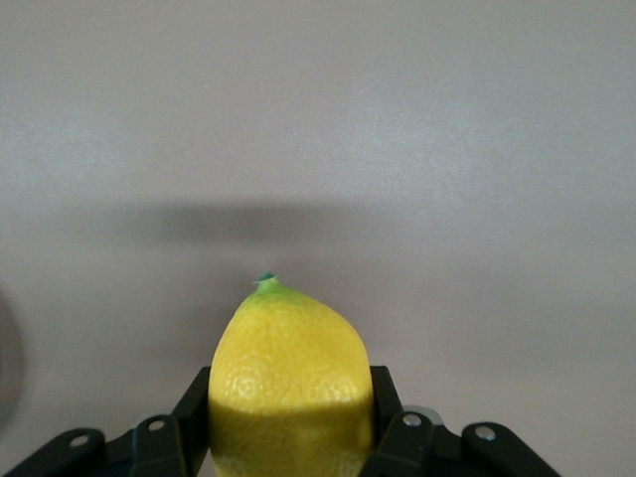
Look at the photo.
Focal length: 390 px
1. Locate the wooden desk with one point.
Can't see any wooden desk.
2. Of the point at <593, 26> and the point at <53, 443>, which has the smaller depth?
The point at <53, 443>.
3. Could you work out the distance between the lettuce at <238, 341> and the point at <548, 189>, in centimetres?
Not in the image.
